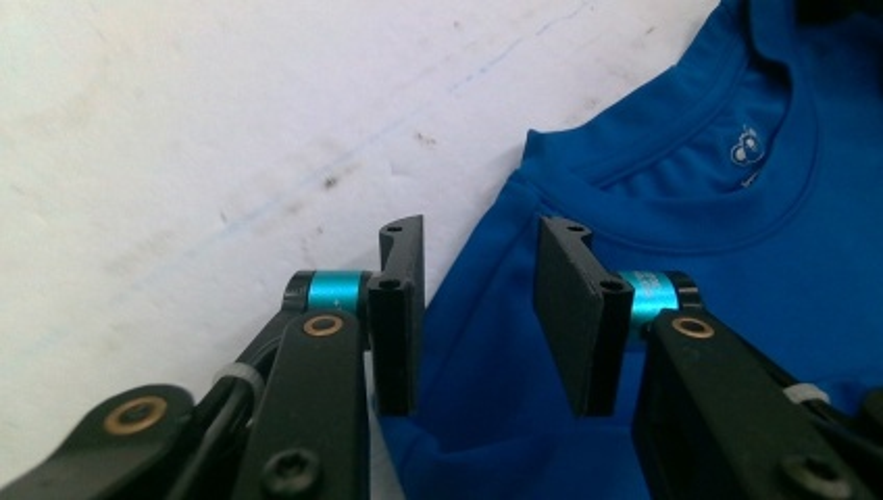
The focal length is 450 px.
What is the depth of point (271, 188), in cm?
12.6
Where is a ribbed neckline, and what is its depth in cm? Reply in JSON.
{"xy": [713, 223], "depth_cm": 13.4}
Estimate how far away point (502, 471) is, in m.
0.101
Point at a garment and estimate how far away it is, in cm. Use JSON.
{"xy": [719, 176], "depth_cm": 14.3}
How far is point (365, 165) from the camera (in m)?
0.134
